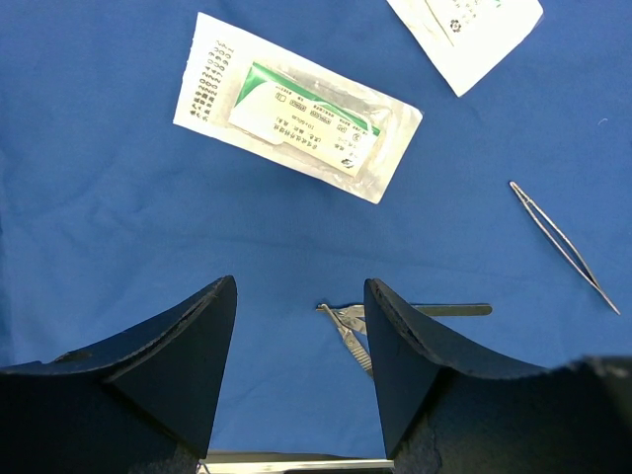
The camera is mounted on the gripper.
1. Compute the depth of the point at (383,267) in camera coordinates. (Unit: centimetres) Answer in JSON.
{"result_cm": 26.0}
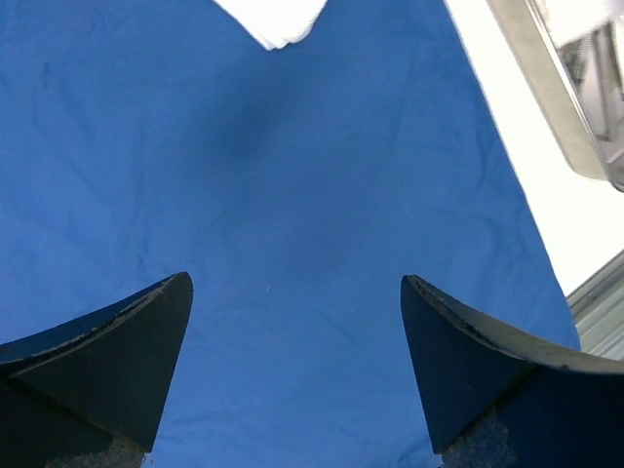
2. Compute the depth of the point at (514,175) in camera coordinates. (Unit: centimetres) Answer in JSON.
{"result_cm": 33.7}
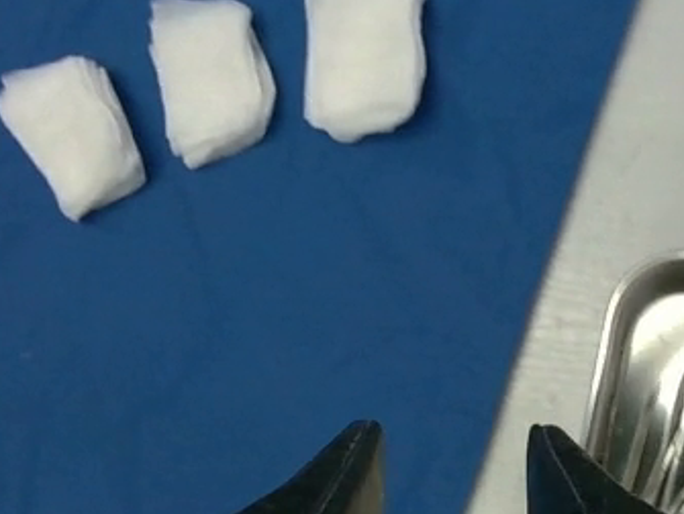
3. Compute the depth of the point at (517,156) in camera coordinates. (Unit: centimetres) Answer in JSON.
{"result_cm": 34.6}
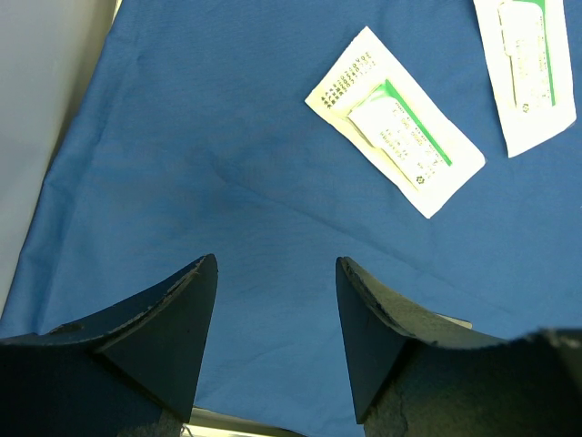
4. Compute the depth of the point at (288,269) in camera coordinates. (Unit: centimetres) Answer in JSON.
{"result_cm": 27.2}
